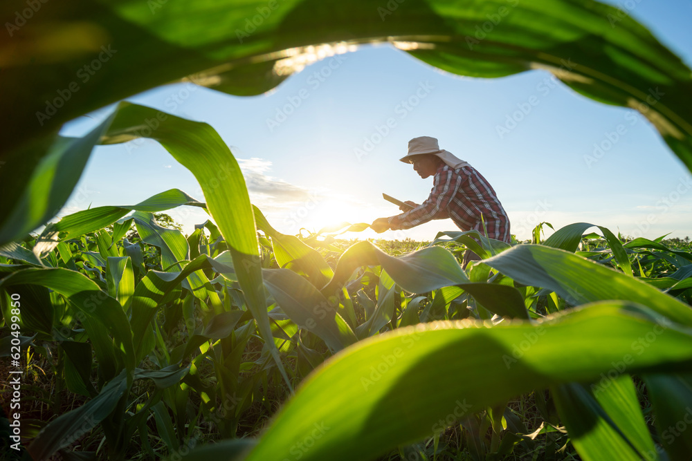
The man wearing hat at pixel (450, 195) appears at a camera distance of 107.2 in.
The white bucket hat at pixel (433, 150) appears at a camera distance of 118.3 in.
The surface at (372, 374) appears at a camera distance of 22.4 in.
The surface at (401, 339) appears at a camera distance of 22.2 in.
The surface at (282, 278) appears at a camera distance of 30.3 in.
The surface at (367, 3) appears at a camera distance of 23.1 in.
